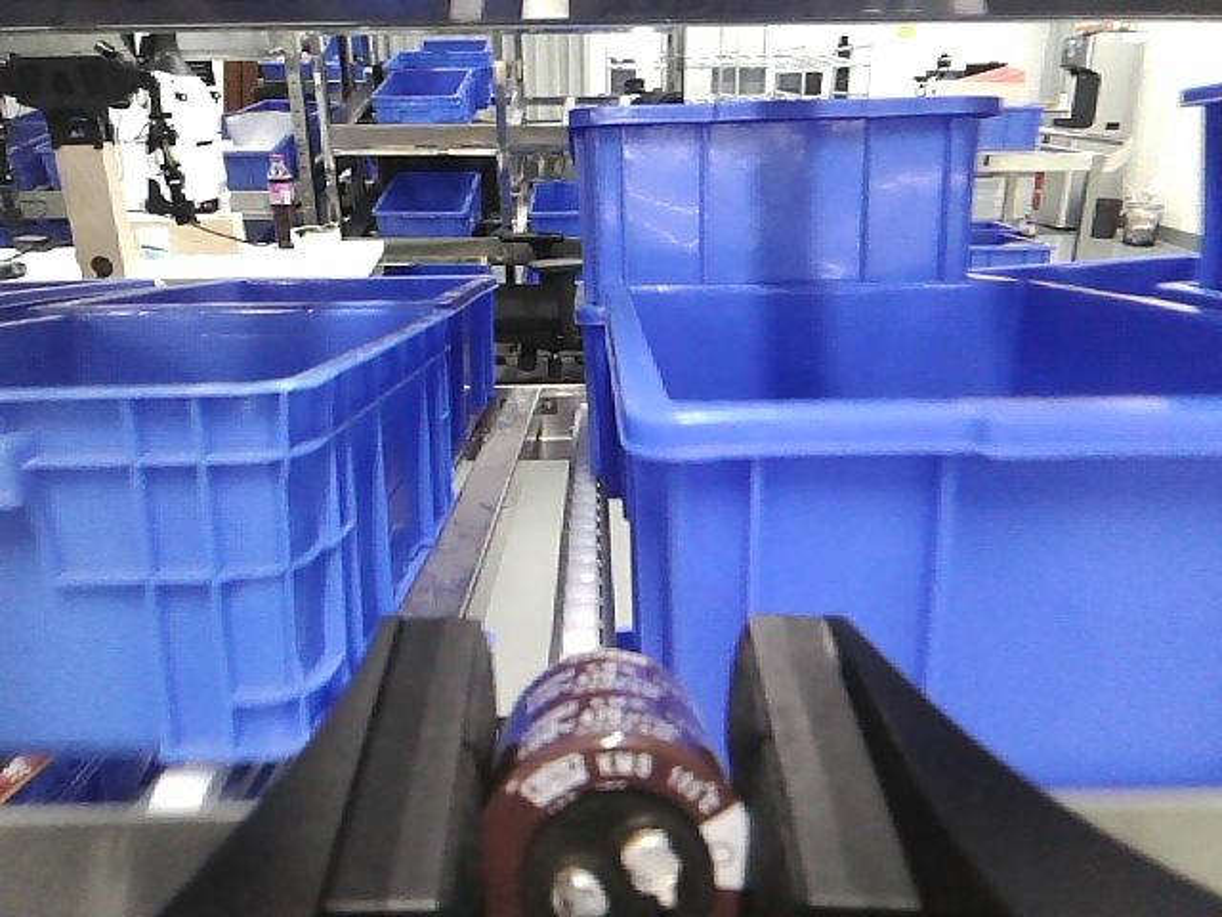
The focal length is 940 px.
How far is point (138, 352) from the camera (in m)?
0.773
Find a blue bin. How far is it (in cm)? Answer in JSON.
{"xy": [974, 469], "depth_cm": 32.7}
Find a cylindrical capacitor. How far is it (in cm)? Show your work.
Position in the image: (613, 816)
Endpoints: (495, 783), (728, 783)
Size in the image = 728 - 495 = 233 px
Physical size ≈ 2.3 cm
Depth = focal length · physical size / size in the image = 940 · 2.3 / 233 = 9.3 cm
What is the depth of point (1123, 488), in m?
0.331
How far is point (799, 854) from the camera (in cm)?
7.6
